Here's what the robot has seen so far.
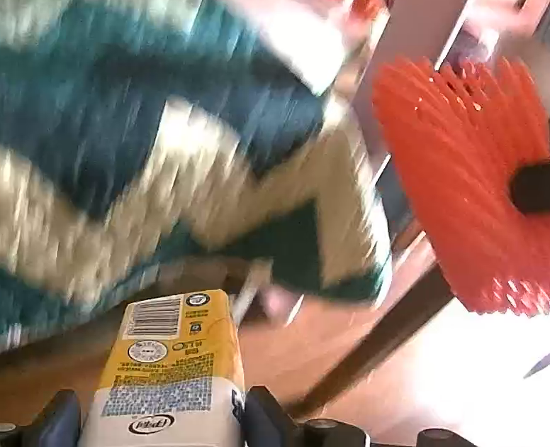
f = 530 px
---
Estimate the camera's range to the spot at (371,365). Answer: ~57.6 cm.
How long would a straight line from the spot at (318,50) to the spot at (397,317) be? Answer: ~40.2 cm.
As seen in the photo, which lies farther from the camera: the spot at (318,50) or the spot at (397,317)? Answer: The spot at (318,50).
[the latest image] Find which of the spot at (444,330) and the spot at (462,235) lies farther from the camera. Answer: The spot at (444,330).
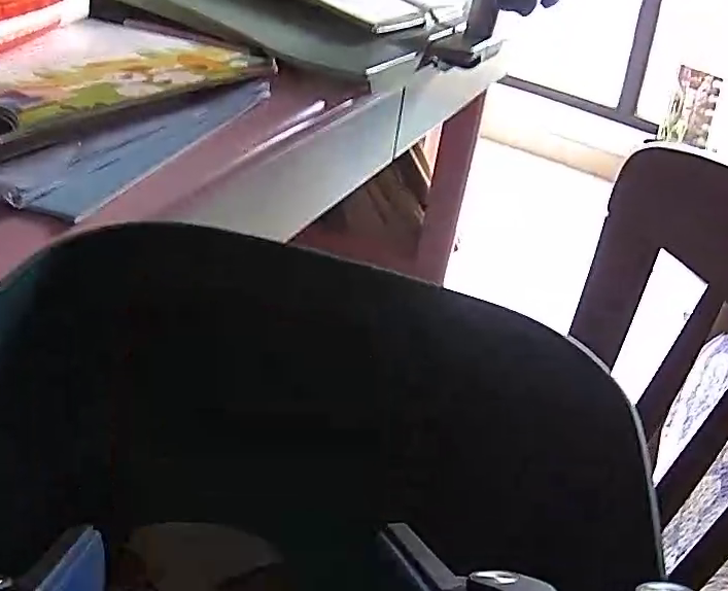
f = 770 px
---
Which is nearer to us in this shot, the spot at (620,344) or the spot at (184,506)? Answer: The spot at (184,506).
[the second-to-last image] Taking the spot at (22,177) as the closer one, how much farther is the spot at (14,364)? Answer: ~18.1 cm.
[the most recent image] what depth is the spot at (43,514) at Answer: ~29.2 cm.
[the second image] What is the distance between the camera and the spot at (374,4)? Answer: ~60.8 cm.
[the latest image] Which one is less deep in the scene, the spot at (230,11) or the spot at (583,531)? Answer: The spot at (583,531).
